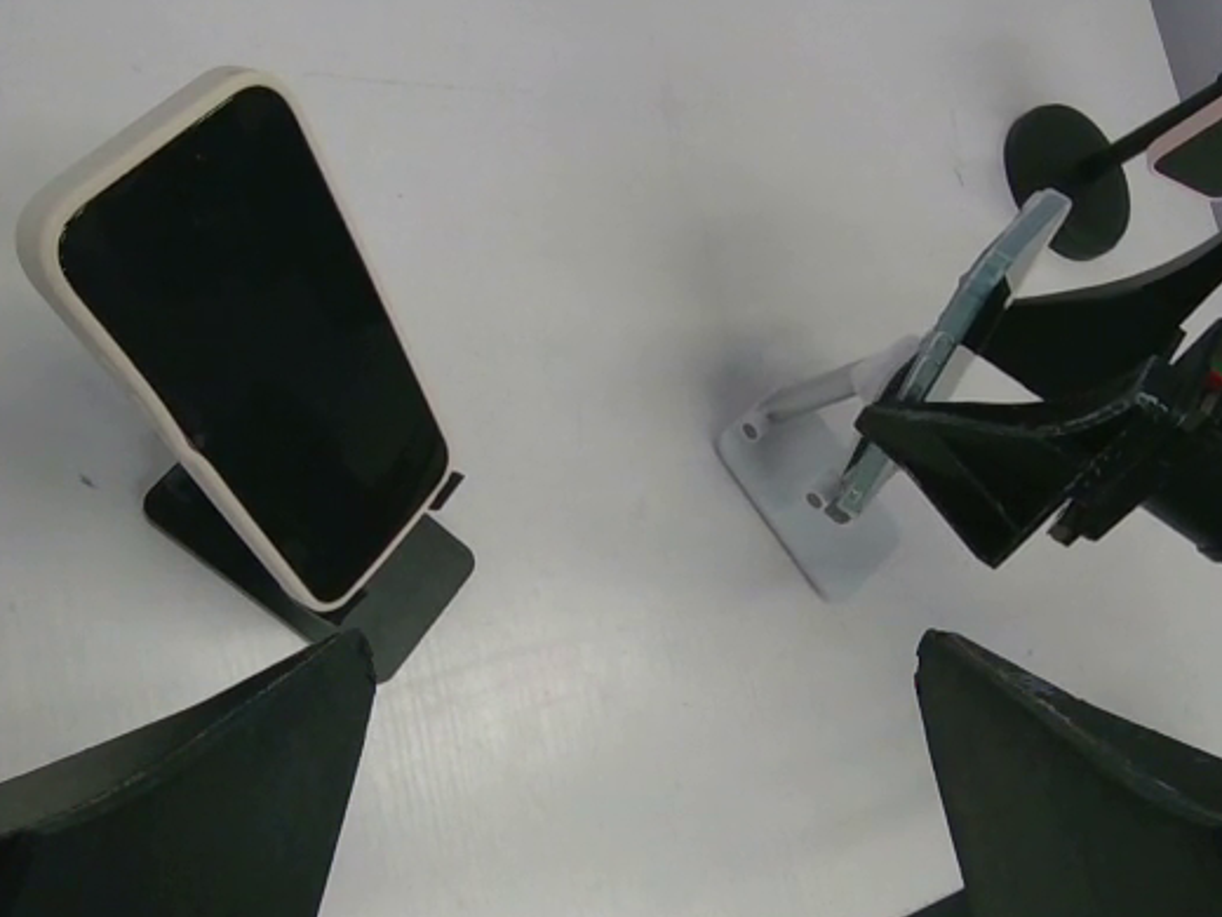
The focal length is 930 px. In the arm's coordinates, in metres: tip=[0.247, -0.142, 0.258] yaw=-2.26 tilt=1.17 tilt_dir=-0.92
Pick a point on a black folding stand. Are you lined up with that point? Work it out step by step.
Black folding stand: at (419, 579)
Spot straight below the gripper: (351, 714)
Error right in the image ~ 0.022 m
Error up in the image ~ 0.056 m
Image right, in the arm's axes = (cos(yaw), sin(yaw)) = (cos(-2.26), sin(-2.26)) = (-0.636, -0.772)
Image up, in the arm's axes = (-sin(yaw), cos(yaw)) = (0.772, -0.636)
Move = error right * image right + error up * image up = 0.022 * (-0.636, -0.772) + 0.056 * (0.772, -0.636) = (0.029, -0.053) m
New position = tip + move = (0.247, -0.142) + (0.029, -0.053) = (0.276, -0.195) m
Length of the move = sqrt(0.029**2 + (-0.053)**2) = 0.060 m
Lined up (within 0.02 m)? 0.060 >= 0.02, so no
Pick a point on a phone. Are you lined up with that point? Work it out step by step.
Phone: at (193, 248)
Spot straight below the gripper: (351, 714)
Error right in the image ~ -0.073 m
Error up in the image ~ 0.098 m
Image right, in the arm's axes = (cos(yaw), sin(yaw)) = (cos(-2.26), sin(-2.26)) = (-0.636, -0.772)
Image up, in the arm's axes = (-sin(yaw), cos(yaw)) = (0.772, -0.636)
Move = error right * image right + error up * image up = -0.073 * (-0.636, -0.772) + 0.098 * (0.772, -0.636) = (0.122, -0.006) m
New position = tip + move = (0.247, -0.142) + (0.122, -0.006) = (0.369, -0.148) m
Length of the move = sqrt(0.122**2 + (-0.006)**2) = 0.122 m
Lined up (within 0.02 m)? 0.122 >= 0.02, so no
